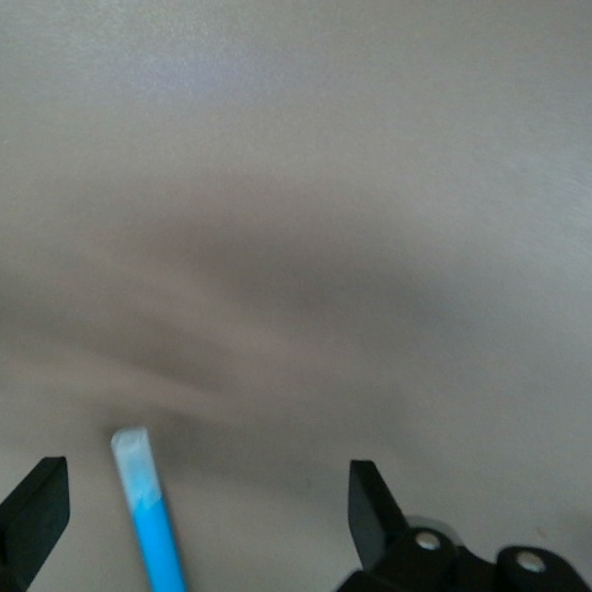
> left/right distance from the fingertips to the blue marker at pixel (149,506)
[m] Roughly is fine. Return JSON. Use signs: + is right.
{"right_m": -0.03}
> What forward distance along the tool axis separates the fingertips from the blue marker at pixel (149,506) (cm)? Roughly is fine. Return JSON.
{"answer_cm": 5}
